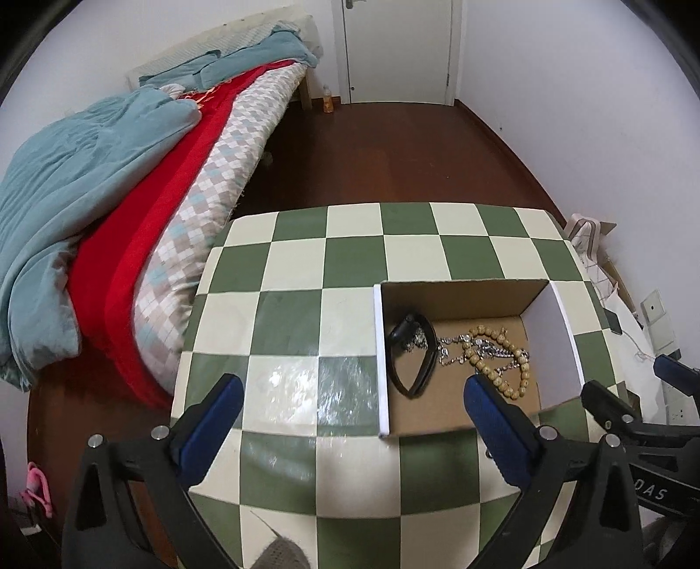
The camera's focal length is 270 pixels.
Q1. Where along the depth axis is point 501,488, counting from the camera? In cm, please. Roughly is fine.
A1. 17 cm

Q2. Compare the depth of point 465,508 and point 225,455. Which is farther?
A2. point 225,455

Q3. Can you tell how far point 313,255 is from the camera? In cm, please. Roughly is fine.
A3. 32 cm

Q4. If you stretched a string from point 465,508 straight to point 343,170, how long would it be? In cm, please. Roughly is fine.
A4. 126 cm

